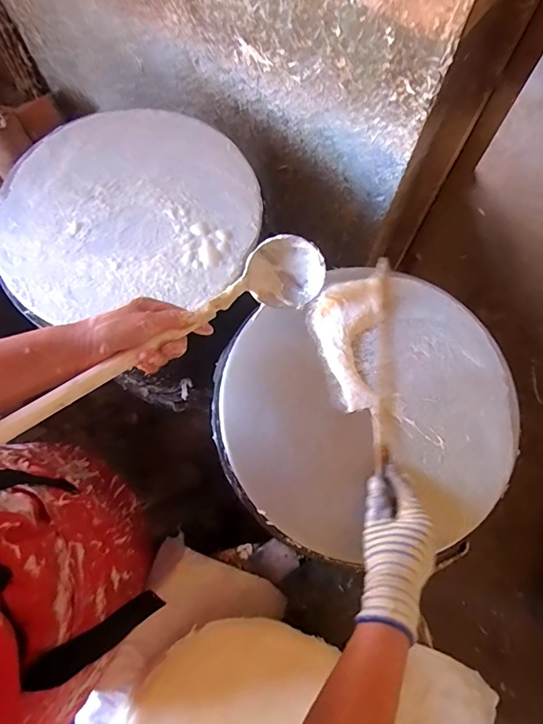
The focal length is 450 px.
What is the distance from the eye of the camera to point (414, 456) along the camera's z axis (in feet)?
1.763

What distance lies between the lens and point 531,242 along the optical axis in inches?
63.99

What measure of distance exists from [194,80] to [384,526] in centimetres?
81.7

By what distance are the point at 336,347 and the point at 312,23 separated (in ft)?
1.397

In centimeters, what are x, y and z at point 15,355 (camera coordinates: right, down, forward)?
(-22.6, -0.5, 39.9)

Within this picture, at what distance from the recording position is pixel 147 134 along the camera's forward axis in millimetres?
714

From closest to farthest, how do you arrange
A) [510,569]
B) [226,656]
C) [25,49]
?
[226,656], [25,49], [510,569]

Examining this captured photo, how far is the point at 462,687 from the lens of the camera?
2.185 feet

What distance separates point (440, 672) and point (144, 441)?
1.001 m

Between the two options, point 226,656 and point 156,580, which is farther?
point 156,580

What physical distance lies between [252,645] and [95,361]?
0.470 m

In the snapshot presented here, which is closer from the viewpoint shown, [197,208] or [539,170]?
[197,208]

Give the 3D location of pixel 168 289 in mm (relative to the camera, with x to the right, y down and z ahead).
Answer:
(-140, -98, 607)

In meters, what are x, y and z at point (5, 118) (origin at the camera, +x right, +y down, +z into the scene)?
(-0.605, -0.553, 1.034)

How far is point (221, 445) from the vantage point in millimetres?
563

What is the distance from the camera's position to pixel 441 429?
1.812ft

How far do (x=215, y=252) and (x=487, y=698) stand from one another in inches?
31.14

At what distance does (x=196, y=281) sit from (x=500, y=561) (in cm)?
117.7

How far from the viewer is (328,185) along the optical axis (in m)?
0.830

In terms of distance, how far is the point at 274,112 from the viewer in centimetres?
75.3

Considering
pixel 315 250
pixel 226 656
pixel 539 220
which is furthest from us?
pixel 539 220

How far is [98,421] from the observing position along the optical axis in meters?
1.434
